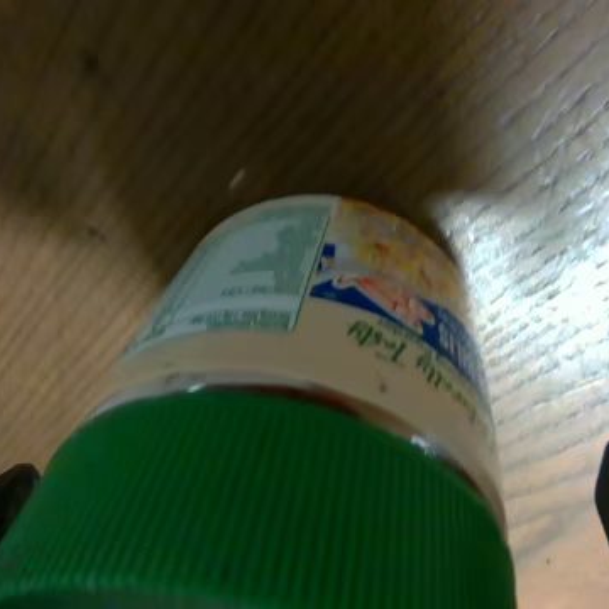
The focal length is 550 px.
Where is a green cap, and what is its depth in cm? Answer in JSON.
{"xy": [222, 498], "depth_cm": 5.6}
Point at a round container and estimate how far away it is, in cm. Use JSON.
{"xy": [271, 479], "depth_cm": 5.8}
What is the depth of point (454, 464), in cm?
6.9
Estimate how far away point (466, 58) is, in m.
0.096
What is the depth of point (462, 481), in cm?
6.9
